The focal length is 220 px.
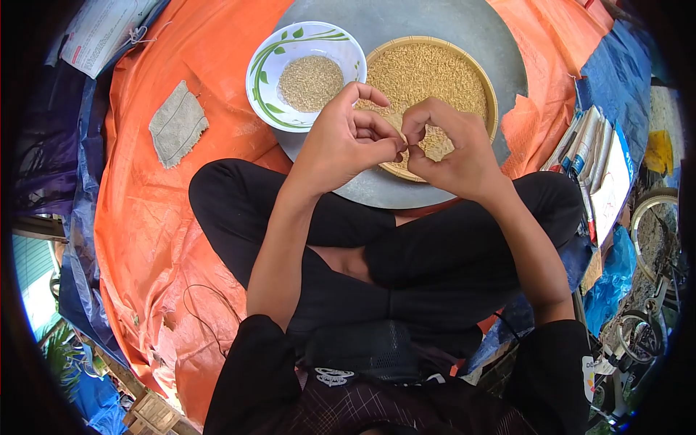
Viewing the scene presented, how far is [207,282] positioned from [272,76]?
1.781 feet

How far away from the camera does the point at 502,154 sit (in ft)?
1.09

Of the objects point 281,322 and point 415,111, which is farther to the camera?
point 281,322

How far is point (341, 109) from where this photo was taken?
7.78 inches

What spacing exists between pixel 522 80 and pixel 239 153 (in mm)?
577

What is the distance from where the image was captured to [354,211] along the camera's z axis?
0.39 meters

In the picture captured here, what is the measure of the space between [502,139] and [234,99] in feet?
1.80

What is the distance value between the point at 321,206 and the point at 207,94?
0.40 m

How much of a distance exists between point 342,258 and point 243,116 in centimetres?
35.3

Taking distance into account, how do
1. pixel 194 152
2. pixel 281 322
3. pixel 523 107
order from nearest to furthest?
pixel 281 322, pixel 523 107, pixel 194 152

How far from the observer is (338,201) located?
0.38m

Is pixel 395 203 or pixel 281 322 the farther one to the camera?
pixel 395 203

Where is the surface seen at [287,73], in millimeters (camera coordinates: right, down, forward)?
(-129, -258, 348)

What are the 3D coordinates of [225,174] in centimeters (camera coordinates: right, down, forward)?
(-20.3, -5.6, 30.0)

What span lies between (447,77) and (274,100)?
31.8 cm

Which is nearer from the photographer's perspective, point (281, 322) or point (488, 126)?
point (281, 322)

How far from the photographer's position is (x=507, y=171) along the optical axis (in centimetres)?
39.0

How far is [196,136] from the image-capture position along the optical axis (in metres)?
0.39

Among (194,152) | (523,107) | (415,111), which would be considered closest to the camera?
(415,111)

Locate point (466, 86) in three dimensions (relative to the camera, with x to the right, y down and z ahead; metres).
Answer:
(0.200, -0.224, 0.323)

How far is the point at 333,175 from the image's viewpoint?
0.20 meters

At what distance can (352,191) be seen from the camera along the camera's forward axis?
39.9cm

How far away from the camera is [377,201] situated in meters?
0.39
